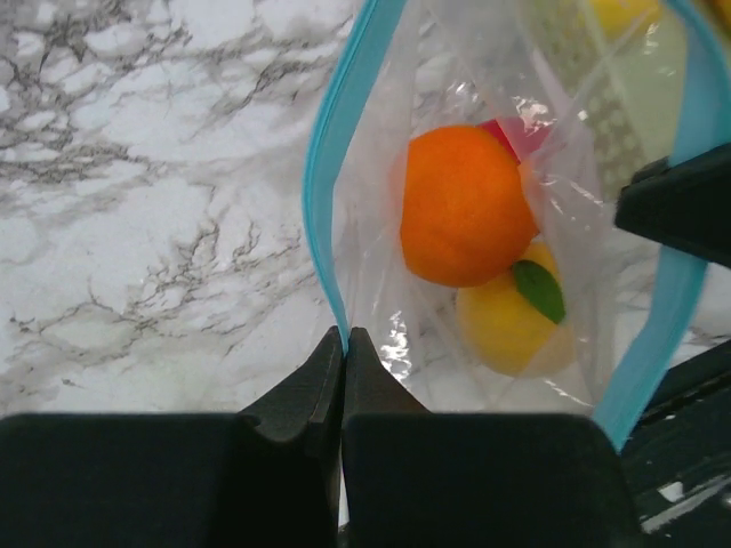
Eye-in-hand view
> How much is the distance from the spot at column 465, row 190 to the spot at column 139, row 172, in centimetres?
about 22.6 cm
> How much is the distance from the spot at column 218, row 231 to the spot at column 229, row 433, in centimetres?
about 28.8 cm
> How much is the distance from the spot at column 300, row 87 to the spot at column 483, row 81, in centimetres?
about 12.9 cm
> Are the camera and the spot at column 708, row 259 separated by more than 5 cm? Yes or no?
yes
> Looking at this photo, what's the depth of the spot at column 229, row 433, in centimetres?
about 3.4 cm
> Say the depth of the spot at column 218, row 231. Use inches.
about 11.9 in
